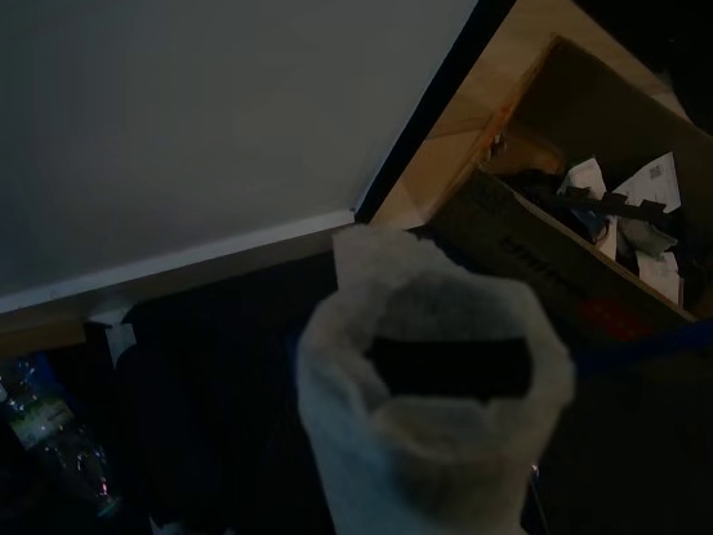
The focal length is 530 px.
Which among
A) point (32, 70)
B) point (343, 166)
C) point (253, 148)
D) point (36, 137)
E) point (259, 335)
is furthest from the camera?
point (259, 335)

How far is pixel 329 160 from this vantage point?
50.8cm

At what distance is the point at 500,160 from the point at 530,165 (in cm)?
5.2

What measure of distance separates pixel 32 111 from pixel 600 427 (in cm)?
73.4

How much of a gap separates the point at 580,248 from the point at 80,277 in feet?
1.822

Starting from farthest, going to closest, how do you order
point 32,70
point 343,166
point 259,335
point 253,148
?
point 259,335 → point 343,166 → point 253,148 → point 32,70

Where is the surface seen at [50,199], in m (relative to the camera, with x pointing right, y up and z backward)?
(-0.227, 0.051, -0.387)

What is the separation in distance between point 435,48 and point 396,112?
7.8 centimetres

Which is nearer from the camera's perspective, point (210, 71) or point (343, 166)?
point (210, 71)

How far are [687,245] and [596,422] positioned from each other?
0.307m

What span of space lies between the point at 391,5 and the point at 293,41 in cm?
6.7

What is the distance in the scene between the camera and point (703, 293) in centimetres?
79.1

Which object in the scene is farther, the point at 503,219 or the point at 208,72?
the point at 503,219

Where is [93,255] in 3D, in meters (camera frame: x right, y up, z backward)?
(-0.253, 0.011, -0.501)

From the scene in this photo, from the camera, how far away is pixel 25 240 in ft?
1.394

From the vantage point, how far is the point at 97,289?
54.3 cm

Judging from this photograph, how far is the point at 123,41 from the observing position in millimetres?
280

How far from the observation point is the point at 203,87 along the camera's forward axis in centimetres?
33.9

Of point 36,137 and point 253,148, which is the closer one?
point 36,137

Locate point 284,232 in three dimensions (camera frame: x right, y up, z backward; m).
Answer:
(-0.085, 0.041, -0.622)

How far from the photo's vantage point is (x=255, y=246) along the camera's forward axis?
0.610 m

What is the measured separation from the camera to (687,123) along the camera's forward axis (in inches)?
28.65

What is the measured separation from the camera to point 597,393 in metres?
0.739
